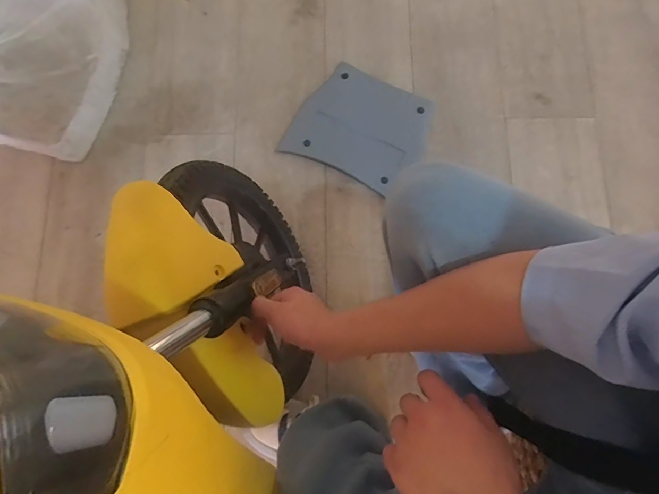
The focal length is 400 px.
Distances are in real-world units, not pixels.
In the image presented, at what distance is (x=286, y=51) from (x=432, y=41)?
34.9 centimetres

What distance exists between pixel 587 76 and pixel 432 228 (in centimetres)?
80.4

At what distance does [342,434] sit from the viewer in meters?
0.609

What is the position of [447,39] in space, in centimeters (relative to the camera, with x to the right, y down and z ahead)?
(28.4, -50.0, 97.2)

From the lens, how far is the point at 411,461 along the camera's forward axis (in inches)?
12.01

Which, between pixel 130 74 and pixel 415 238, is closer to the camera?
pixel 415 238

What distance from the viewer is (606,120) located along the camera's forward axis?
894 millimetres

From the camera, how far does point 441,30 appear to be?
96.7 centimetres

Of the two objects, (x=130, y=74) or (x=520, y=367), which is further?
(x=130, y=74)

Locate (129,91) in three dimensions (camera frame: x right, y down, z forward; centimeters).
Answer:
(-44.5, -34.8, 90.2)

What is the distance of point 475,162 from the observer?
87.6cm

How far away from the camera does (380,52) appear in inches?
36.75

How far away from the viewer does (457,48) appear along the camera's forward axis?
38.01 inches

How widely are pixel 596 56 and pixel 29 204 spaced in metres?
1.301

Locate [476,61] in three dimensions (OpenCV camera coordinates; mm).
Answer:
(347, -436, 952)

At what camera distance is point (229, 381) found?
0.473 metres

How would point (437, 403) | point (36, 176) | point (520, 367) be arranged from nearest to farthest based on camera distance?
point (437, 403) < point (520, 367) < point (36, 176)

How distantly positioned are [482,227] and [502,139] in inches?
23.55

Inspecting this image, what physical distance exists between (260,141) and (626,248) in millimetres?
740

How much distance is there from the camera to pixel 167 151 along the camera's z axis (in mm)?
869

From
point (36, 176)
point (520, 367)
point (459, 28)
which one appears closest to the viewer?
point (520, 367)

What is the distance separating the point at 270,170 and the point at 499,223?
593 mm
